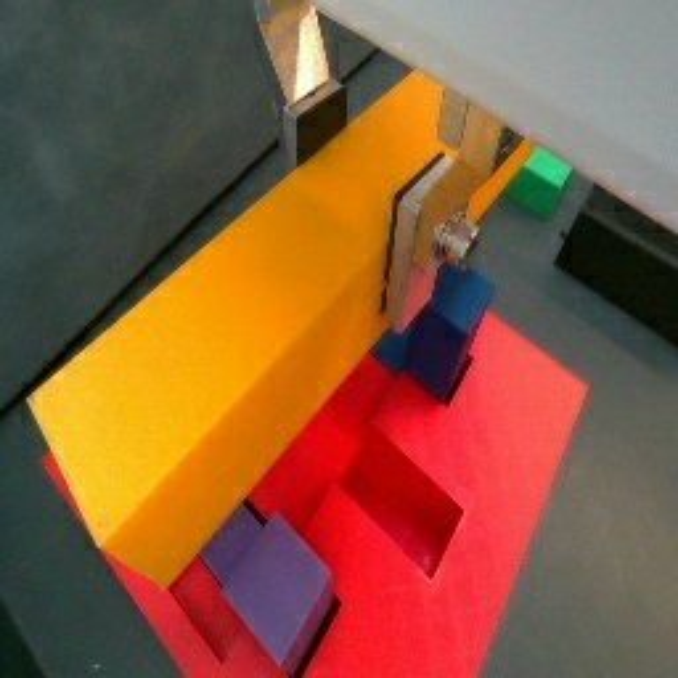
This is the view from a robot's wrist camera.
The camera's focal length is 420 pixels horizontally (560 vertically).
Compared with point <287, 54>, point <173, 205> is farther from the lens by 242 millimetres.
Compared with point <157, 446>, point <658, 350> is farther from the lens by 236 millimetres.
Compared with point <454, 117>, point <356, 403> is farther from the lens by 158 millimetres.
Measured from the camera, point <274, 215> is 122 millimetres away.
